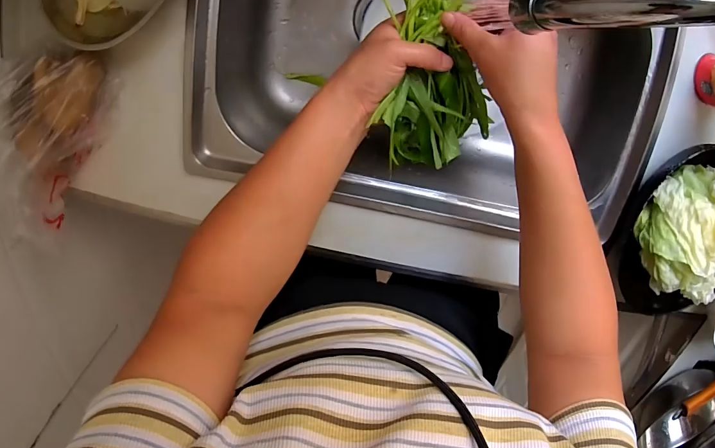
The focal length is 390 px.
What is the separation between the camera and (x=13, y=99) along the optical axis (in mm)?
332

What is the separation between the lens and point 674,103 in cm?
34.7

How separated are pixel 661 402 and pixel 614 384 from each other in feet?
1.717

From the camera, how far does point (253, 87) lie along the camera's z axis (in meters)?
0.529

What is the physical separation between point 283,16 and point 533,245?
464mm

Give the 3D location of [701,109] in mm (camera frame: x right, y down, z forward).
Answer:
(455, -146, 350)

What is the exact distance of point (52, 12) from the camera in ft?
1.044

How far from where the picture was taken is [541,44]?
244 mm

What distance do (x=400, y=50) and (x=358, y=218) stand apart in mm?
230

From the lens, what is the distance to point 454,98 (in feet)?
1.109

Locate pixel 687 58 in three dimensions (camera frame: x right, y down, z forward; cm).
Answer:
(40.6, -19.8, 31.9)

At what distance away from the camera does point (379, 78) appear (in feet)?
0.997

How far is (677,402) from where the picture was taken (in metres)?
0.509

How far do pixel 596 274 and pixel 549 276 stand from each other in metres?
0.043

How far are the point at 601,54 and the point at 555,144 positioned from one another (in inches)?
13.42

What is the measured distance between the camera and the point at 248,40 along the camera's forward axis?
1.624 ft

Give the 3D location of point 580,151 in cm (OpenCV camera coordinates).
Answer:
(32.4, -10.3, 49.7)
